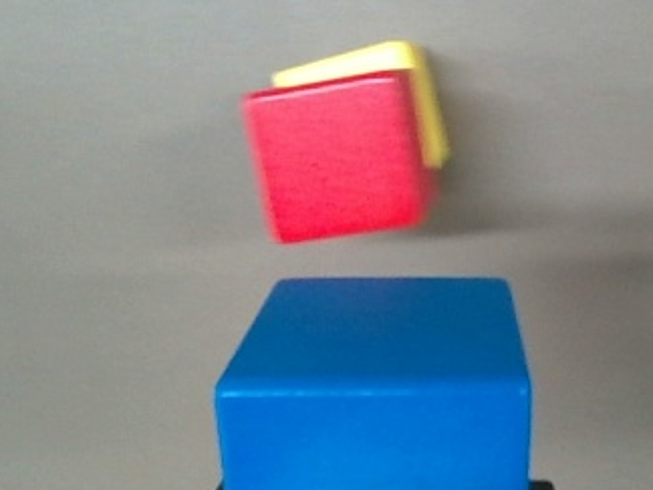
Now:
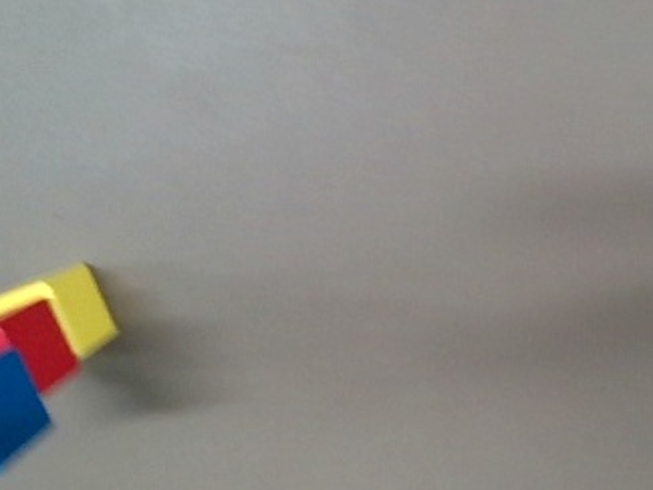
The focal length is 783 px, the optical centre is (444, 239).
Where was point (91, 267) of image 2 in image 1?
[426, 41]
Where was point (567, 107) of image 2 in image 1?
out of view
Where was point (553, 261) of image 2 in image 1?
out of view
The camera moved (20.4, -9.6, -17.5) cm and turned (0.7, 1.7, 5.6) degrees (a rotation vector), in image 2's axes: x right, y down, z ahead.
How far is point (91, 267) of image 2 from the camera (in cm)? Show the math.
Match in image 1: (426, 41)
Lens distortion: small
With the camera's turn undone = (426, 41) rotated by (-0.7, -1.7, -5.6) degrees = (384, 55)
Disparity in x = 384 - 91 = 293 px
Pixels from centre = 384 - 444 = -60 px
Depth = (focal length * move right - pixels from centre * move ahead) / disparity = (783 * 20.4 - (-60) * (-17.5)) / 293 = (15973.2 - 1050) / 293 = 14923.2 / 293 = 50.9 cm
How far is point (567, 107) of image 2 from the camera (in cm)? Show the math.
Match in image 1: out of view, so can't triangulate
Estimated depth ~ 46.5 cm
